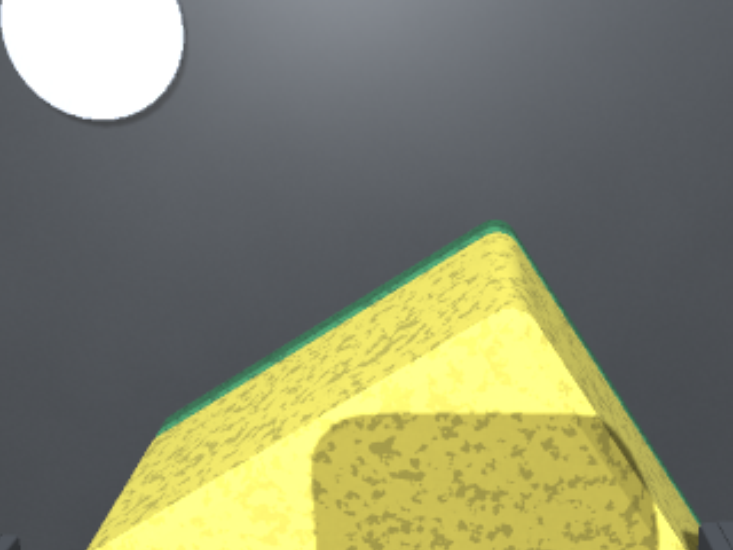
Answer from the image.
Of the spot at pixel (x=209, y=321) and the sponge @ (x=411, y=509), the one nearer the lens is the sponge @ (x=411, y=509).
The camera is separated from the spot at pixel (x=271, y=131) by 13.9 centimetres.
From the viewpoint of this photo, the coin @ (x=92, y=26) is 13.5 centimetres away.
From the lens, the spot at pixel (x=143, y=271) is about 14.8 centimetres away.
The Euclidean distance from the spot at pixel (x=209, y=321) to the coin @ (x=92, y=26) measures 4.5 centimetres.
The spot at pixel (x=660, y=28) is at a depth of 13.0 centimetres.
